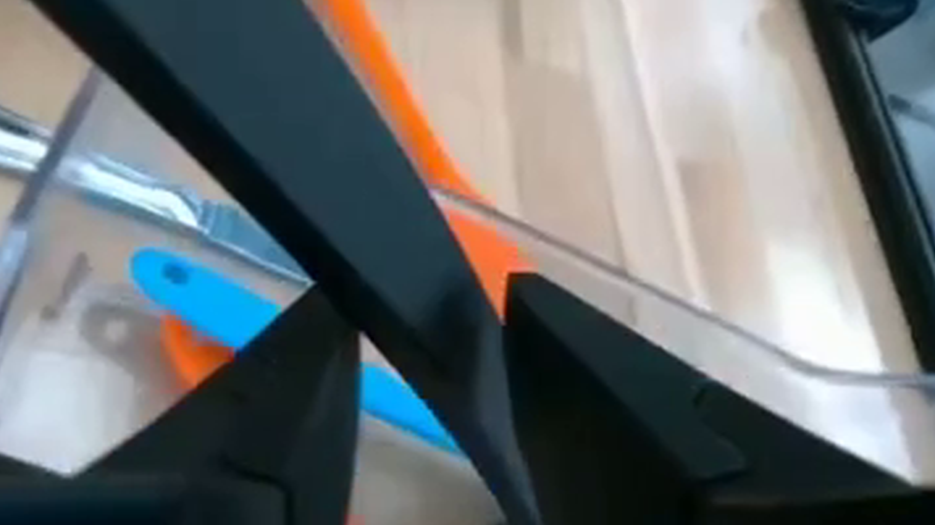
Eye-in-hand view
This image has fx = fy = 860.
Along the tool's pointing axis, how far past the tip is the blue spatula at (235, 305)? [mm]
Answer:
Roughly 94 millimetres.
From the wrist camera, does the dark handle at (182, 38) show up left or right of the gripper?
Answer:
Left.
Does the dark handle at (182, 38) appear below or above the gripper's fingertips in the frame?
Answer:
Above.
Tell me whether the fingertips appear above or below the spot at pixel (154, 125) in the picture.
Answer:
Below.
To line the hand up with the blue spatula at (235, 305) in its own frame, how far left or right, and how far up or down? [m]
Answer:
0.04 metres left and 0.05 metres down.
